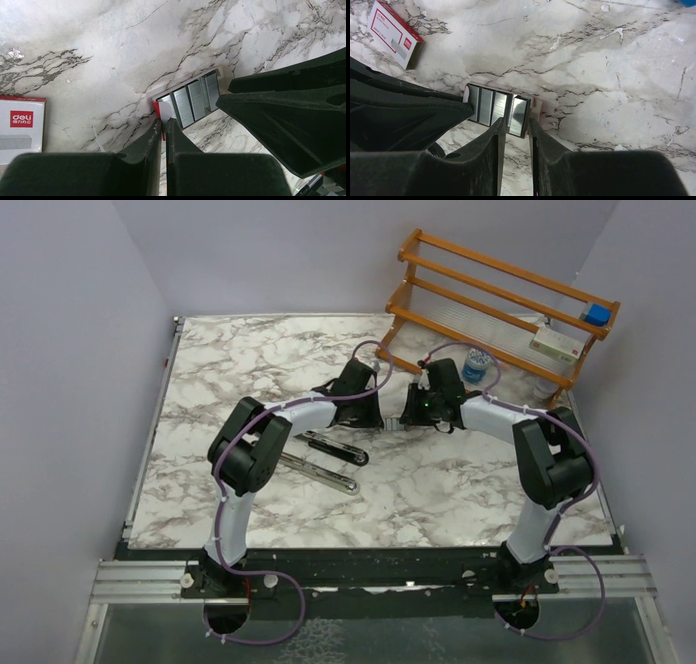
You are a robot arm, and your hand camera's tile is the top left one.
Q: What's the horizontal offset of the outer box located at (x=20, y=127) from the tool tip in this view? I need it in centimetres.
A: 8.1 cm left
